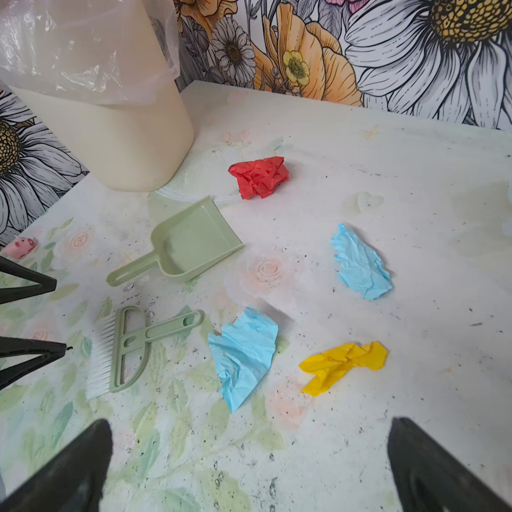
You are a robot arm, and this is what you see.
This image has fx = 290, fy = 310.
From the camera's viewpoint, is the pale green plastic dustpan at (195, 239) to the left of the gripper? yes
For reaching the light blue paper scrap at (243, 349), does the pale green plastic dustpan at (195, 239) go up or down in the picture? down
If the gripper moves 70 cm forward, will its fingertips overshoot the pale green plastic dustpan at (195, 239)? yes
If the camera-carrying gripper advances 40 cm, do the fingertips stop short of the point even with the light blue paper scrap at (243, 349)? no
